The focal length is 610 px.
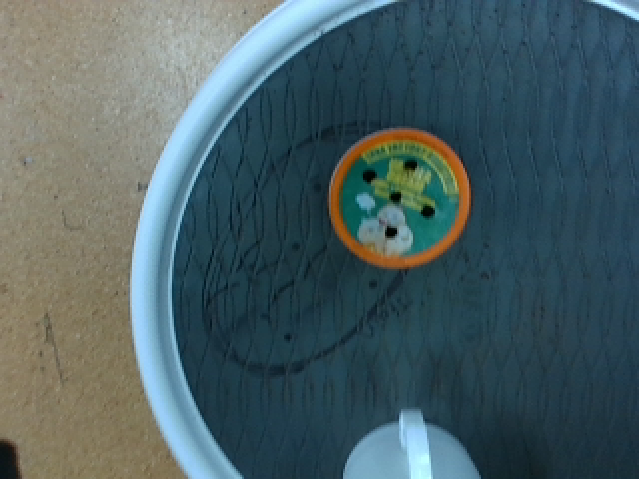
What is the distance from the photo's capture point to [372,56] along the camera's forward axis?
24.8 centimetres

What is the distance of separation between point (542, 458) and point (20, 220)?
384 mm

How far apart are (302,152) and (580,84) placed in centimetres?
11.6

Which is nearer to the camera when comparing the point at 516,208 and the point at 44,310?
the point at 516,208

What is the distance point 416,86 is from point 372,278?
8.5 centimetres

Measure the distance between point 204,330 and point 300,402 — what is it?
57 millimetres

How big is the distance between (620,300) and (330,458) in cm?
15.2

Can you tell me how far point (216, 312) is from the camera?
0.279 meters

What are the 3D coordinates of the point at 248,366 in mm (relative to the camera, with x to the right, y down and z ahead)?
(-38, 60, 285)

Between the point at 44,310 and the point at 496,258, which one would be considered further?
the point at 44,310

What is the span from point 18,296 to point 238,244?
0.281m

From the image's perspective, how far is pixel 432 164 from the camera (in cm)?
21.7

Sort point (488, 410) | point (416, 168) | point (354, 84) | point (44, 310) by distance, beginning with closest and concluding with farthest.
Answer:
point (416, 168) → point (354, 84) → point (488, 410) → point (44, 310)

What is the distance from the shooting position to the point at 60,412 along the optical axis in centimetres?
49.3

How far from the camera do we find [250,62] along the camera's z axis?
0.797 feet

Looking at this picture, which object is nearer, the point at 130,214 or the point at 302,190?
the point at 302,190

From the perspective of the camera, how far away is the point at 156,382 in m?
0.277

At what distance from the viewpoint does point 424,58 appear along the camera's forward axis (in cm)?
24.8

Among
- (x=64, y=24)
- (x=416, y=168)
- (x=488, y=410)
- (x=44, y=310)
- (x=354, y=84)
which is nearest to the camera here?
(x=416, y=168)

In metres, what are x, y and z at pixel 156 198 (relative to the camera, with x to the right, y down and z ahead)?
(-0.072, -0.017, 0.256)

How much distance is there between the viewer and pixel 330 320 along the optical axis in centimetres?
28.0

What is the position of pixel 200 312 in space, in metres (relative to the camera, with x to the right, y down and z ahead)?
(-0.059, 0.034, 0.279)

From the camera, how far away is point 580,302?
273 mm
